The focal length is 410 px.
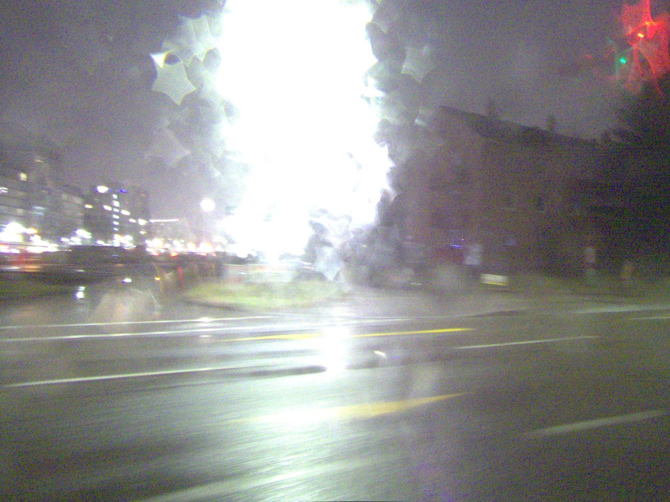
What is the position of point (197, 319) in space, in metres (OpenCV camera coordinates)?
(-3.32, 1.59, 10.21)

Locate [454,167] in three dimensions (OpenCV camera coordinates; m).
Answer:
(8.60, -5.75, 29.10)

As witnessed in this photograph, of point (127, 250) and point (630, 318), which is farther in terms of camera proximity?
point (127, 250)

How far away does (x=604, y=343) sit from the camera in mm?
6914

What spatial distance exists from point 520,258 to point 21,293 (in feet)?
82.3

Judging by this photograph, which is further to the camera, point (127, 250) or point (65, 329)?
point (127, 250)

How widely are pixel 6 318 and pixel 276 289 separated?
22.2 ft

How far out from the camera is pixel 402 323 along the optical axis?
940 cm

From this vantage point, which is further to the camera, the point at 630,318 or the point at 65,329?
the point at 630,318

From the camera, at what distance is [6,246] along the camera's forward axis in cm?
2196

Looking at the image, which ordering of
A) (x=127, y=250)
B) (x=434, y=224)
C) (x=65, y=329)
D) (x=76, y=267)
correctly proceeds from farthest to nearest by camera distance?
(x=127, y=250)
(x=434, y=224)
(x=76, y=267)
(x=65, y=329)

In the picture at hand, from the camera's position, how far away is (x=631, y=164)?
94.5ft

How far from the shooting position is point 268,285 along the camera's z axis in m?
14.1

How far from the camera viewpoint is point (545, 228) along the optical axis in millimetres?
31069

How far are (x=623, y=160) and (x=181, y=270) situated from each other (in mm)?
34851

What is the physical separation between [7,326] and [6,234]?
1702 centimetres

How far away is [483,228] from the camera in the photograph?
28.3 m

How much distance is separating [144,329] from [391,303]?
21.7 feet

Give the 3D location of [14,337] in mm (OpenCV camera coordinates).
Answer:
(-5689, 1489, 7695)

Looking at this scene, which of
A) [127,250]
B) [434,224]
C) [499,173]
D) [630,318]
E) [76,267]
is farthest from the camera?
[127,250]

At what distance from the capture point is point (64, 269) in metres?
26.0

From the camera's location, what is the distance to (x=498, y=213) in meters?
29.1

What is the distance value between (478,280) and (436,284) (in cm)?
189
